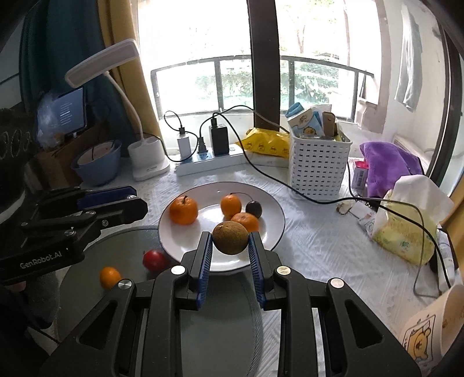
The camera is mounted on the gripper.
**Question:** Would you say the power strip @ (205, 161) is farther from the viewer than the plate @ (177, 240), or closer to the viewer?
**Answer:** farther

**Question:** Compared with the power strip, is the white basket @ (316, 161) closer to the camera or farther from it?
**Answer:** closer

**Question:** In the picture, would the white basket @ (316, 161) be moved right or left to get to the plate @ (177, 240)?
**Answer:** left

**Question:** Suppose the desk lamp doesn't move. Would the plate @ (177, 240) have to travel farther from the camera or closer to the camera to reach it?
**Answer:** farther

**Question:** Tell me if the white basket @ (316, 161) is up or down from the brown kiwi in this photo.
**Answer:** up

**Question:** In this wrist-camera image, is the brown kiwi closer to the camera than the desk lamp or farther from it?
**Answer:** closer

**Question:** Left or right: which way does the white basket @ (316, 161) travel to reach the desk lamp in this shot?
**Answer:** left

